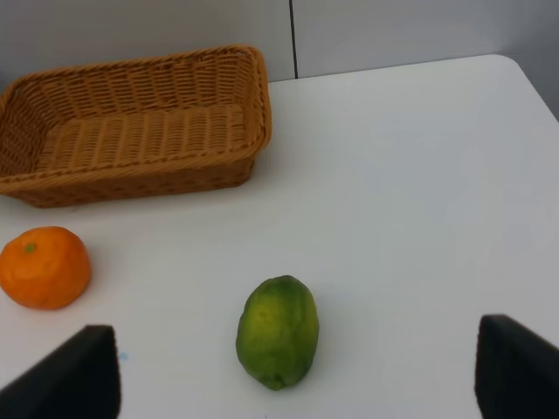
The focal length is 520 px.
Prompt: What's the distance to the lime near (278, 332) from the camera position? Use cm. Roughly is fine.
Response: 36 cm

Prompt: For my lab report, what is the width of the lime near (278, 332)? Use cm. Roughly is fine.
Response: 6 cm

